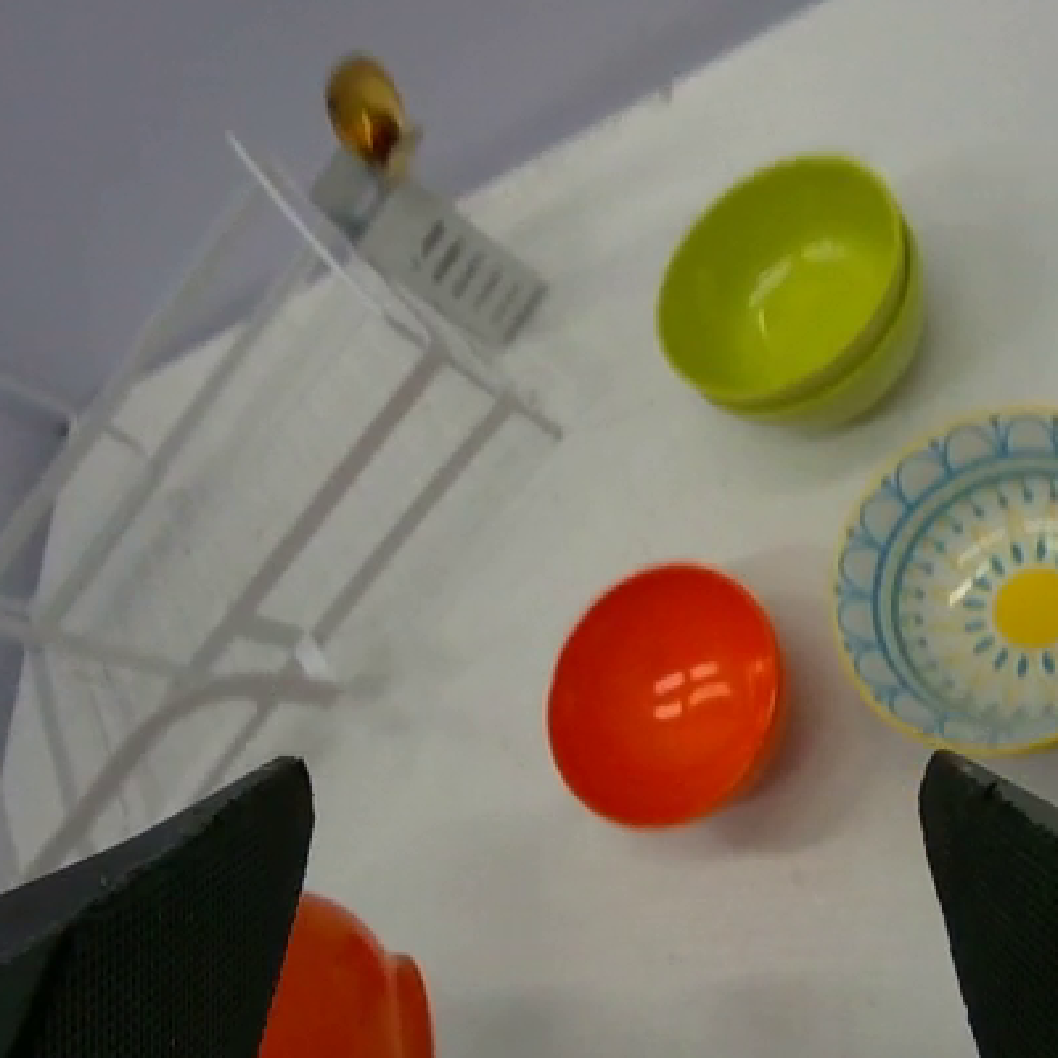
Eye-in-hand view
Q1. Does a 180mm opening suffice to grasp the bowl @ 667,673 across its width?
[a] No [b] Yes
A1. b

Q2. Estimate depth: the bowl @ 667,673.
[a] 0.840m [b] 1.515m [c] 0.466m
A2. c

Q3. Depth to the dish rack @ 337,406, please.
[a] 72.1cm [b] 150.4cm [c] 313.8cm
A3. a

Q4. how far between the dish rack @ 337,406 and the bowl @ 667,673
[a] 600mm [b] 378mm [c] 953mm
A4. b

